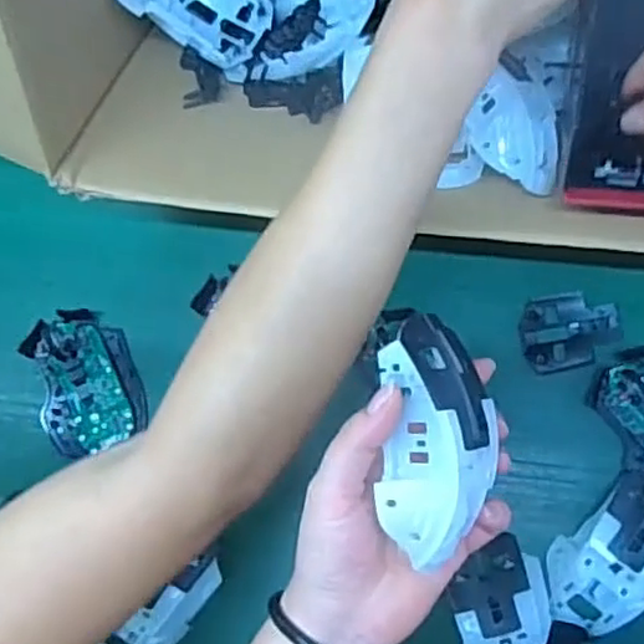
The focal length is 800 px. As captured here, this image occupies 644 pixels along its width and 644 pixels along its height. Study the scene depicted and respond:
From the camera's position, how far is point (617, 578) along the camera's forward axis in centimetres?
49.4

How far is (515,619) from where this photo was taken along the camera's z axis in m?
0.499

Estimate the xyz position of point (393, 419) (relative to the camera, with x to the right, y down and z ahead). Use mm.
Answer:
(31, 43, 346)

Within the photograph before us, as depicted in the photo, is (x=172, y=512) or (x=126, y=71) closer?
(x=172, y=512)

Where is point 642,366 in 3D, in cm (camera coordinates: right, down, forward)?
(21.8, 3.0, 53.7)

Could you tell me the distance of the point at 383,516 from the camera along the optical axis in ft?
1.140

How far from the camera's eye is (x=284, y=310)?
355 mm

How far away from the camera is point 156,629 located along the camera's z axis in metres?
0.534

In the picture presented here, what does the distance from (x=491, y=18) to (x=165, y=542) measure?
27.6 centimetres

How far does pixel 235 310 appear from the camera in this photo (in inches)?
14.16

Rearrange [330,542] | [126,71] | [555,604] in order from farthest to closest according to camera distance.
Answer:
1. [126,71]
2. [555,604]
3. [330,542]

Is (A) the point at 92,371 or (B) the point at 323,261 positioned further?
(A) the point at 92,371

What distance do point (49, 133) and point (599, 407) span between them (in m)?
0.395

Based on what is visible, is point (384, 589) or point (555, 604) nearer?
point (384, 589)

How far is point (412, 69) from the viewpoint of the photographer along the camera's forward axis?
354 mm

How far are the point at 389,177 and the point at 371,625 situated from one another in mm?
200

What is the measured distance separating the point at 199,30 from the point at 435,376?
1.085 ft

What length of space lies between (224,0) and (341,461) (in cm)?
36.1

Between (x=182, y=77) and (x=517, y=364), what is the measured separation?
1.026ft

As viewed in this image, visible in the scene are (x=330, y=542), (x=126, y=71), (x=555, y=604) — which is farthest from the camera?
(x=126, y=71)

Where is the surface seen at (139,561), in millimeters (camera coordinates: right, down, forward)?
(-81, 108, 361)

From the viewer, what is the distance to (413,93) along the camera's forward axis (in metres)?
0.355

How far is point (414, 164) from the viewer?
0.362 meters
